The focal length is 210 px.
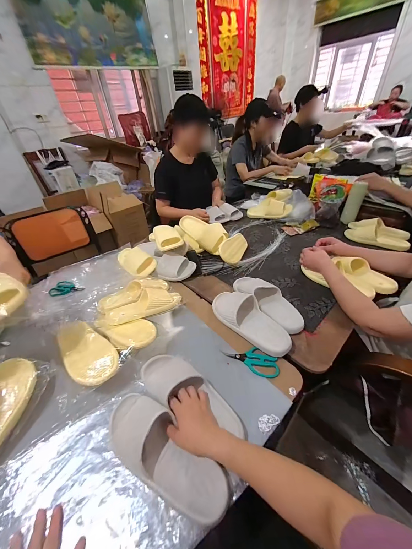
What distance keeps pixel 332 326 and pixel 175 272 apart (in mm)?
562

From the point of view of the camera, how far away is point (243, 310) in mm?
629

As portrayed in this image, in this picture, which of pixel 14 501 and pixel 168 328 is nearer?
pixel 14 501

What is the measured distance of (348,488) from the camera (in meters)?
0.867

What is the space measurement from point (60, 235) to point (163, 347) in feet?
6.614

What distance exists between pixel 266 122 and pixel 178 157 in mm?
913

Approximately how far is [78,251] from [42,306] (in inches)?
69.16

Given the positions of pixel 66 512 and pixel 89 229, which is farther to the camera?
pixel 89 229

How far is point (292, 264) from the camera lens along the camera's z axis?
0.891 meters

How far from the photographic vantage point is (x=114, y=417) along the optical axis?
45.4 centimetres

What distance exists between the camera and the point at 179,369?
52.7 cm

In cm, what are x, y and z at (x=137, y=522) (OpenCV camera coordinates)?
(-11.5, 41.6, 35.1)

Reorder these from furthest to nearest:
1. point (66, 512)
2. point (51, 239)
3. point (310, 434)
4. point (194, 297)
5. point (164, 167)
1. point (51, 239)
2. point (164, 167)
3. point (310, 434)
4. point (194, 297)
5. point (66, 512)

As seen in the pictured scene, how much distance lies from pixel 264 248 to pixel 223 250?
0.260 meters

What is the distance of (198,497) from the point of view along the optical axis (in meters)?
0.361

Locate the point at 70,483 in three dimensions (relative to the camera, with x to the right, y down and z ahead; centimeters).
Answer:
(-25.6, 39.3, 39.4)

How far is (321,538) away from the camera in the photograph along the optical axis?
0.274m

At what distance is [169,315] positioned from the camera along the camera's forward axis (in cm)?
67.9

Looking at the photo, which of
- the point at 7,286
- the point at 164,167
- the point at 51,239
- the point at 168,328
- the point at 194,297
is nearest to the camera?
the point at 7,286

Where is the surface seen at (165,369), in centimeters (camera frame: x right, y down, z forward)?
(-10.1, 23.7, 52.0)

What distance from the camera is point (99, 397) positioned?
49.4cm

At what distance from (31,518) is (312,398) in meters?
1.158

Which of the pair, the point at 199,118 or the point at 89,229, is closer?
the point at 199,118
